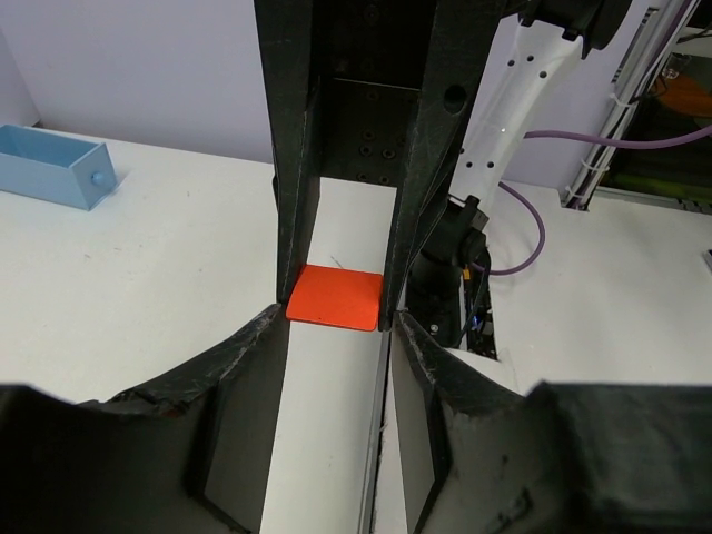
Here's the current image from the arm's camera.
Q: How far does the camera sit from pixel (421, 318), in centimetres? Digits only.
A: 53.1
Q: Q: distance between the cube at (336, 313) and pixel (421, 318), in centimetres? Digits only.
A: 39.9
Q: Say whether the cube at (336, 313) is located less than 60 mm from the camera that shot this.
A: no
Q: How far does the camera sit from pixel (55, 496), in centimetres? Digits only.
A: 4.0
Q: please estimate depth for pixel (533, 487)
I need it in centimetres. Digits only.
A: 3.6
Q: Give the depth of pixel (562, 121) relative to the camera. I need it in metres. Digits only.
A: 0.690
